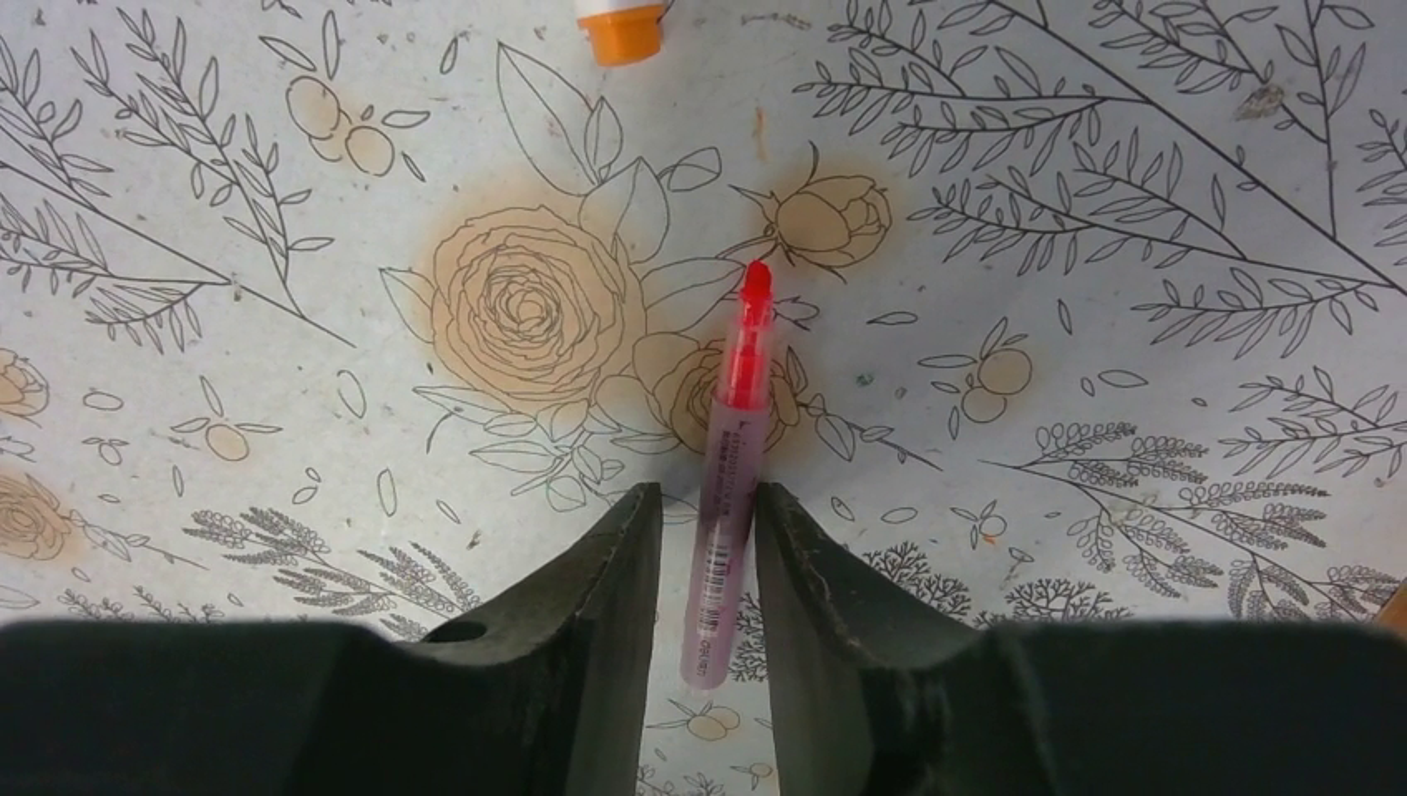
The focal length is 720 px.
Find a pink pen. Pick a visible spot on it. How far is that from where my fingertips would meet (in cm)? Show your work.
Where the fingertips would meet: pixel (706, 494), depth ~ 14.9 cm
Pink pen: pixel (740, 393), depth ~ 13.6 cm
Forward = object depth - fingertip depth = 13.6 - 14.9 = -1.3 cm
Right of the fingertips ~ 0.7 cm
Down from the fingertips ~ -2.1 cm
Total distance = sqrt(forward**2 + right**2 + down**2) = sqrt((-1.3)**2 + 0.7**2 + (-2.1)**2) = 2.6 cm
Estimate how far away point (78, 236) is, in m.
0.131
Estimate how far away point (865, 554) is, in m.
0.158
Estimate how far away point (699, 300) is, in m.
0.131
